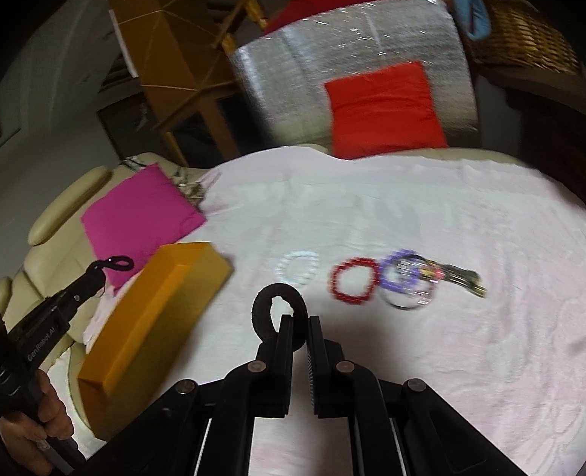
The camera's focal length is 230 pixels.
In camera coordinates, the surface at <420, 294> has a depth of 213 mm.
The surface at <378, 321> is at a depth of 209 mm.
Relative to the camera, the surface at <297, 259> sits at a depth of 329 mm.
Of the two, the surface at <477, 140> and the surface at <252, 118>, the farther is the surface at <252, 118>.
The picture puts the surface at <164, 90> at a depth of 871 mm.
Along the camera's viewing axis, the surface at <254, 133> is 1100 mm out.
